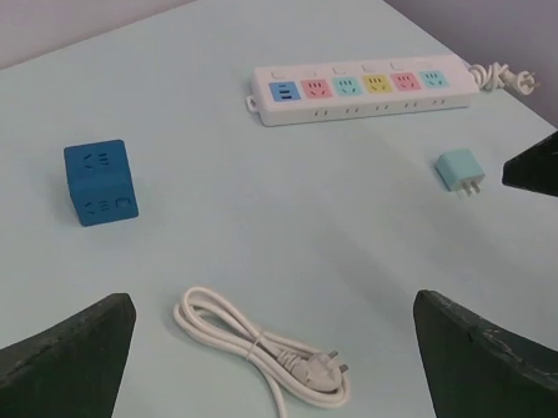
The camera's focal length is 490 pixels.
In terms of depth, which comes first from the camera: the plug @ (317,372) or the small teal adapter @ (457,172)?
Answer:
The plug.
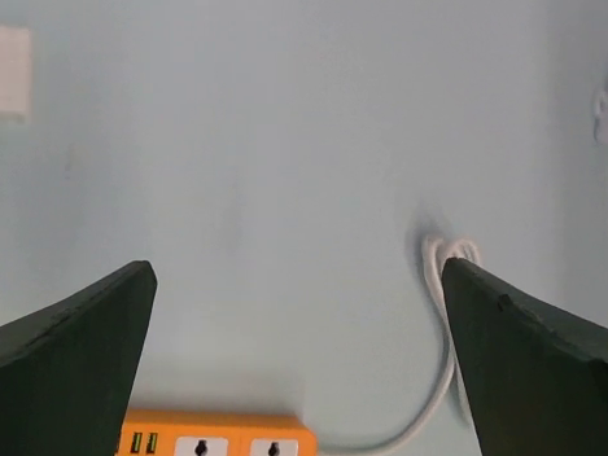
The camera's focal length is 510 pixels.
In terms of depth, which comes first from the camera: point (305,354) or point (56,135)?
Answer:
Point (56,135).
